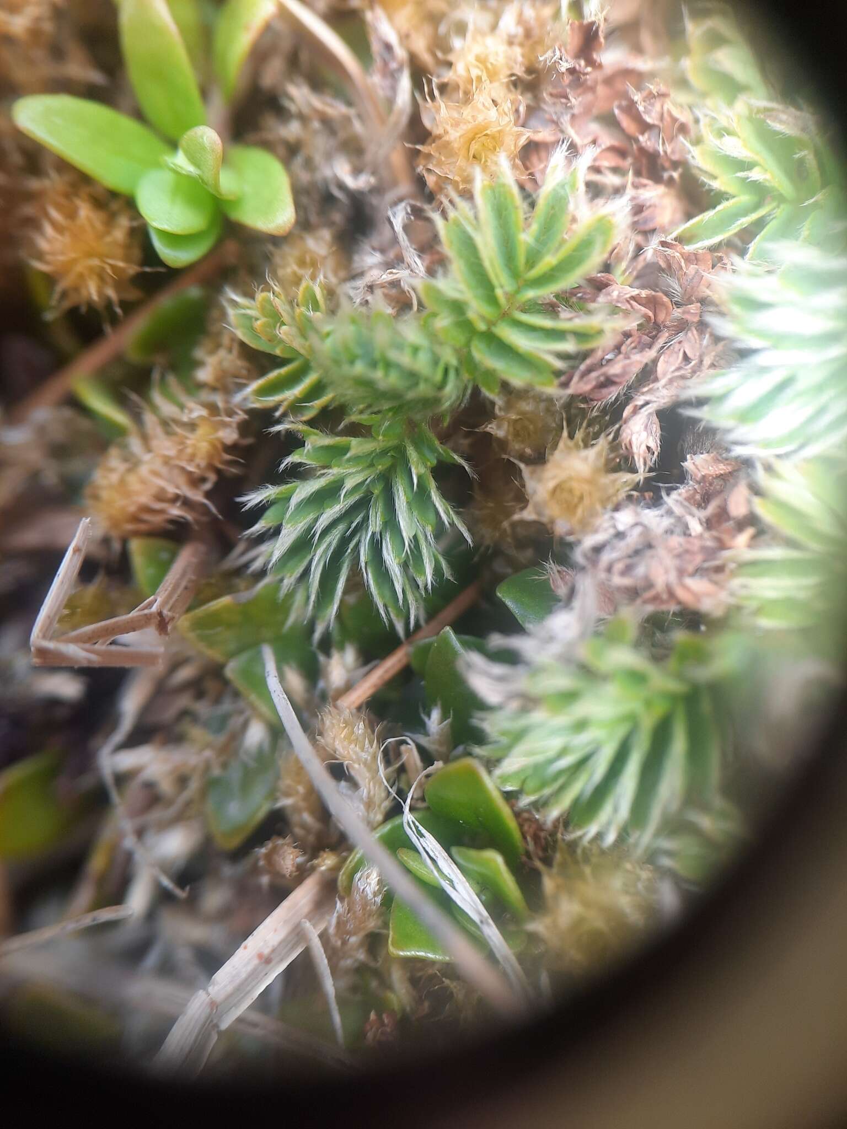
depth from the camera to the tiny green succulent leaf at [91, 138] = 28 millimetres.
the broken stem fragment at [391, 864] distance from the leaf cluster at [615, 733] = 7 millimetres.
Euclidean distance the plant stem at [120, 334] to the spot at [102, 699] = 13 millimetres.
